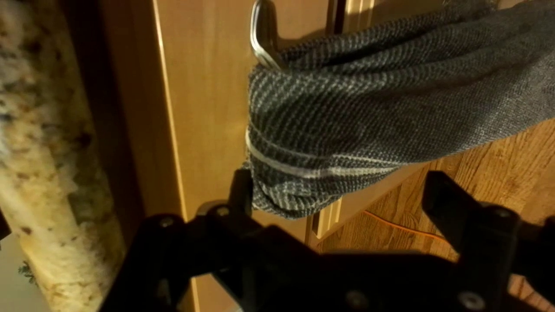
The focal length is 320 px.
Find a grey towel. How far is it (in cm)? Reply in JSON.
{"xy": [397, 93], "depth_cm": 17.8}
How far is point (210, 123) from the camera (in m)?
0.17
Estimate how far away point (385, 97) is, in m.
0.17
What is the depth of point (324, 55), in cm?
17.1
